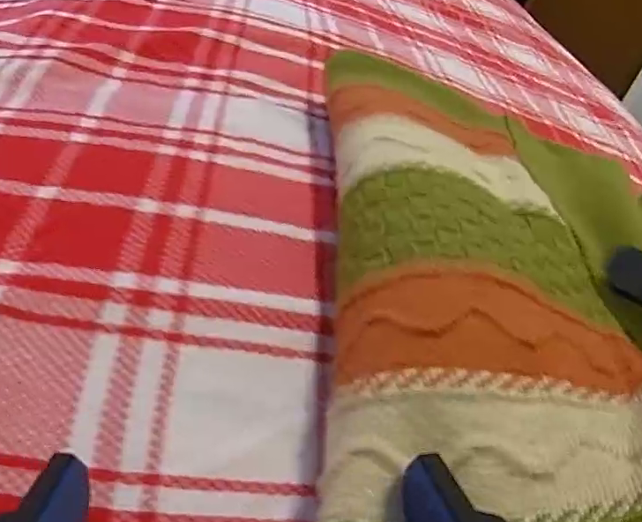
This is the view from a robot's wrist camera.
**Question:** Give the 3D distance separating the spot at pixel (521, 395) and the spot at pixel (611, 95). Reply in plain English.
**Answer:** Looks like 720mm.

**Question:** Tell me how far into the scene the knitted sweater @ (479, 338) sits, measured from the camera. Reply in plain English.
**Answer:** I'd say 138mm.

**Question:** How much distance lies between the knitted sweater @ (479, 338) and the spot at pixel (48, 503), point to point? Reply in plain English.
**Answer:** Around 110mm, point to point.

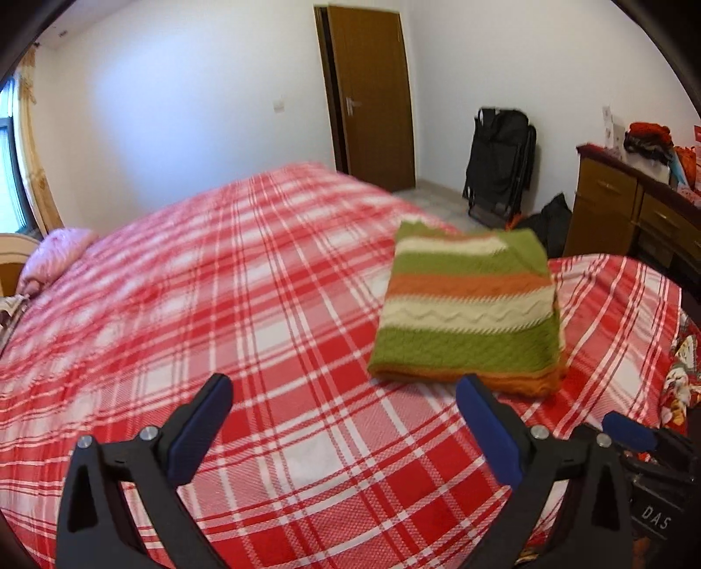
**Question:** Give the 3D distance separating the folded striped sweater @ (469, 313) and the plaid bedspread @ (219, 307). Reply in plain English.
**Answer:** Looks like 335mm.

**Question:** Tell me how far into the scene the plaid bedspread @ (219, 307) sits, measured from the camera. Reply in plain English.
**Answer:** I'd say 372mm.

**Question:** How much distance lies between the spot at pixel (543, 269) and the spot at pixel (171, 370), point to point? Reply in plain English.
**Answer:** Around 464mm, point to point.

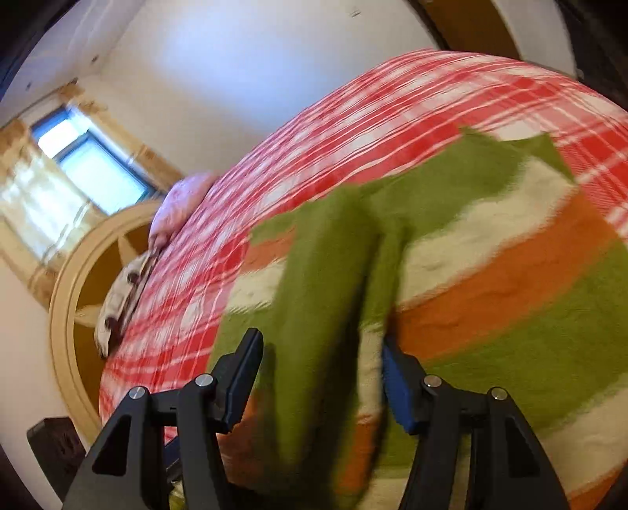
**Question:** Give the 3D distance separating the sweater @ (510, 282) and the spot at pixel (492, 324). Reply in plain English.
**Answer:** Looks like 23mm.

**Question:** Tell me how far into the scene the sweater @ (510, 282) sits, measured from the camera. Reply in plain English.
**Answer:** I'd say 90mm.

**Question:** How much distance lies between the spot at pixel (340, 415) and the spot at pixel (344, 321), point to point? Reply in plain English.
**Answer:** Around 47mm, point to point.

